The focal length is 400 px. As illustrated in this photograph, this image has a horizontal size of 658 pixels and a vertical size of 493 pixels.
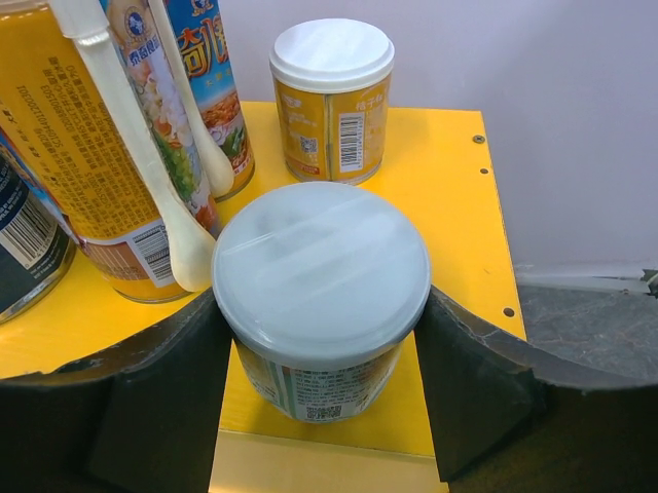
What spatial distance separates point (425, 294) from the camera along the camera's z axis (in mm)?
117

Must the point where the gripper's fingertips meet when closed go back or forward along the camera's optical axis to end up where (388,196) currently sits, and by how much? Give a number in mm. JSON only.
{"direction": "forward", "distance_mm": 91}

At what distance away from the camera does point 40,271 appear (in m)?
0.196

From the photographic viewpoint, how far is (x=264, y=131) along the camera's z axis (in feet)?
0.935

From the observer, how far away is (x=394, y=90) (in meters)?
0.405

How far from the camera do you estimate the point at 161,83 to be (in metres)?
0.134

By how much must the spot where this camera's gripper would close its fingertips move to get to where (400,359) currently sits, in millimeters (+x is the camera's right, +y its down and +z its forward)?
(33, 33, 28)

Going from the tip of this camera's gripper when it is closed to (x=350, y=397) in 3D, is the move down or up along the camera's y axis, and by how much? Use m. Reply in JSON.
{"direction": "down", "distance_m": 0.032}

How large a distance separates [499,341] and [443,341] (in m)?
0.020

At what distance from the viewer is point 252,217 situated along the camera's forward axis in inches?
5.00

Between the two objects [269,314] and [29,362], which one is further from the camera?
[29,362]

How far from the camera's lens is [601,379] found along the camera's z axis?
2.42 inches

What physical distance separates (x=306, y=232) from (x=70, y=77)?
0.080 m

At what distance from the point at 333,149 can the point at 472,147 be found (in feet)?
0.338

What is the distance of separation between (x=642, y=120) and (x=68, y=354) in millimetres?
539

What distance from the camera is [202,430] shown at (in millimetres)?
106

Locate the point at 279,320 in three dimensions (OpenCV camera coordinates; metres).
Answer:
(-0.013, 0.019, 0.105)

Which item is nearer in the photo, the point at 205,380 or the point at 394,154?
the point at 205,380

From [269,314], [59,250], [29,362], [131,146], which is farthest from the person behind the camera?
[59,250]

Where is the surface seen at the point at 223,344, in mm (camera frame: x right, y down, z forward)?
(-34, 31, 128)

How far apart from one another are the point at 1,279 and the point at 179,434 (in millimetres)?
149

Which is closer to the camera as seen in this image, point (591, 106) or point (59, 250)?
point (59, 250)

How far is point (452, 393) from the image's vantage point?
10.0cm

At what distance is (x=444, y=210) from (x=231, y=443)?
163 mm

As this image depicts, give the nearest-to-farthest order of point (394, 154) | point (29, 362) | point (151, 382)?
point (151, 382)
point (29, 362)
point (394, 154)

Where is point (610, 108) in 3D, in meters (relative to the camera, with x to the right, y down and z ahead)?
(0.290, -0.144, 0.409)

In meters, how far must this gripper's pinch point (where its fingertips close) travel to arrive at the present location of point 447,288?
0.079
